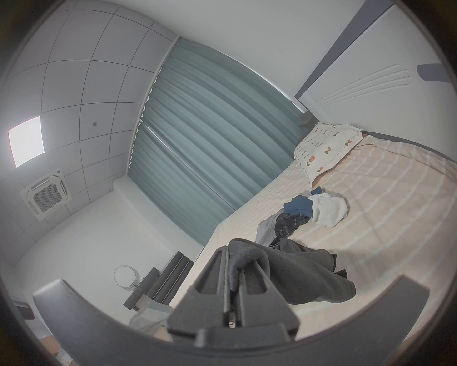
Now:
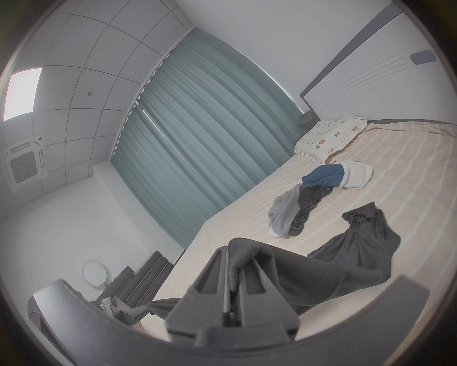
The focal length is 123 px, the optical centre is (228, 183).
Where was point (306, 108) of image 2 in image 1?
[304, 109]
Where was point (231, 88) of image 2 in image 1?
[226, 96]
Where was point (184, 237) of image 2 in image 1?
[203, 237]
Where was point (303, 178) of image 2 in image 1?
[285, 205]
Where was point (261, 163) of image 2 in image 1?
[264, 168]
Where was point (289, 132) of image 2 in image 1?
[290, 133]
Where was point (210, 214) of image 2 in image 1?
[222, 217]
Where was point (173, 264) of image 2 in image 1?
[193, 262]
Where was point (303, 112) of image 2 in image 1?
[302, 111]
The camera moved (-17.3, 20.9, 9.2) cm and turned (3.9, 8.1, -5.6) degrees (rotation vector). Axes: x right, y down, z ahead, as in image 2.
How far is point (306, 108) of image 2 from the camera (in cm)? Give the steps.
Match in image 1: (304, 109)
Lens distortion: too large to triangulate
Estimated depth ≈ 112.9 cm
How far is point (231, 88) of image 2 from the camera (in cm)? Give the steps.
Match in image 1: (226, 96)
Lens distortion: too large to triangulate
Estimated depth ≈ 139.3 cm
